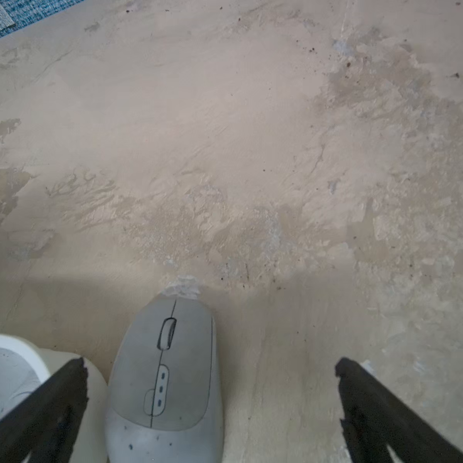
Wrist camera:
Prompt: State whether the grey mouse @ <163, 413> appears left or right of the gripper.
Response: left

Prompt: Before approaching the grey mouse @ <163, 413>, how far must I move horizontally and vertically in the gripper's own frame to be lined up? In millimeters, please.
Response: 26 millimeters to the left, 52 millimeters down

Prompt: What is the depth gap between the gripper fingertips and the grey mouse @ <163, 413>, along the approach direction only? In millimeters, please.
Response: about 18 millimeters

